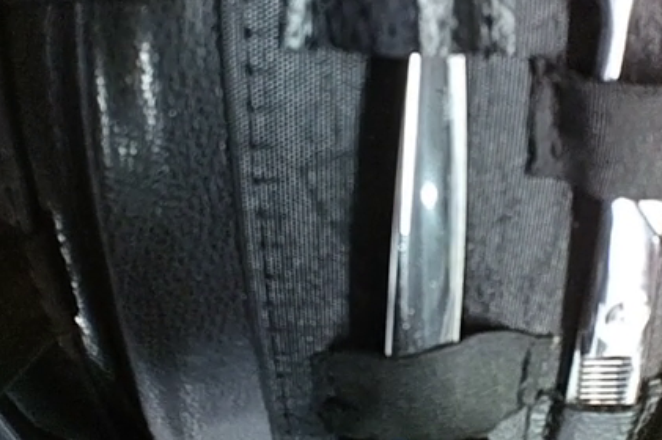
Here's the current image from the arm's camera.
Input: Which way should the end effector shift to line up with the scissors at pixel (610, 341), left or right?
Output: right
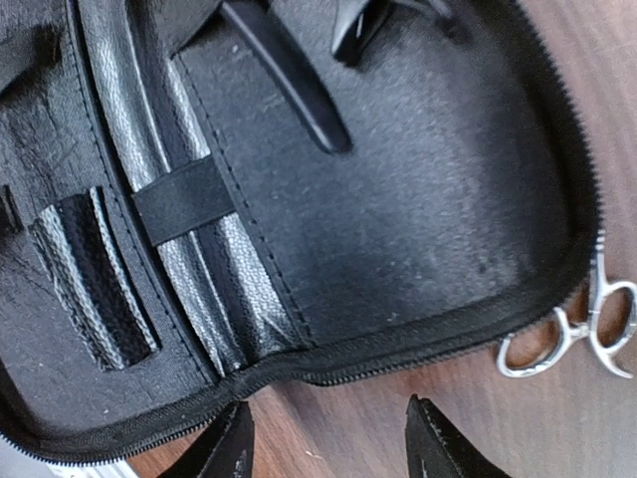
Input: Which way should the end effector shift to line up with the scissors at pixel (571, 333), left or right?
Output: right
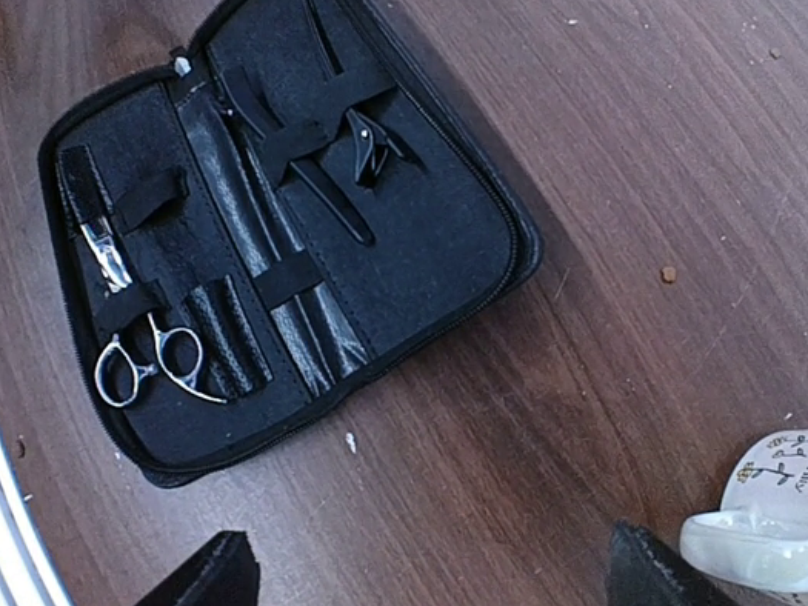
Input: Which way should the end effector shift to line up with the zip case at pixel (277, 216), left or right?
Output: left
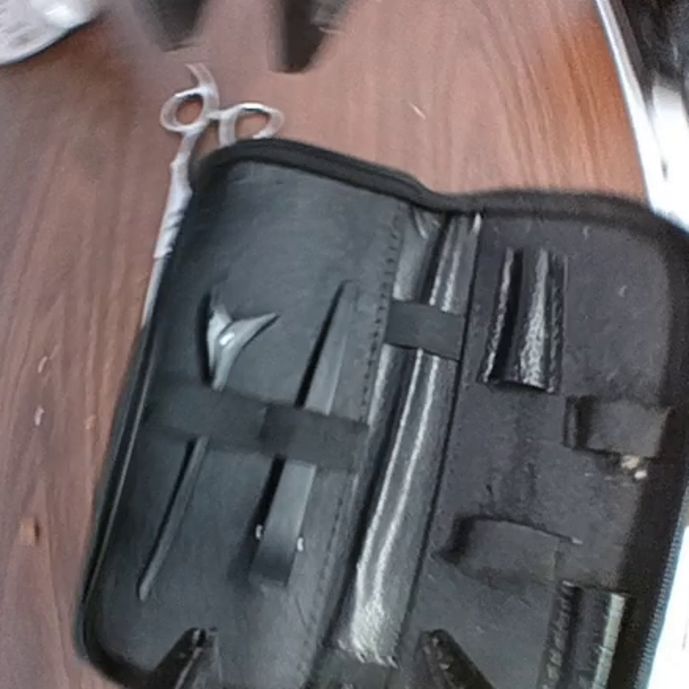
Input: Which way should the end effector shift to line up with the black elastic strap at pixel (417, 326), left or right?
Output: right
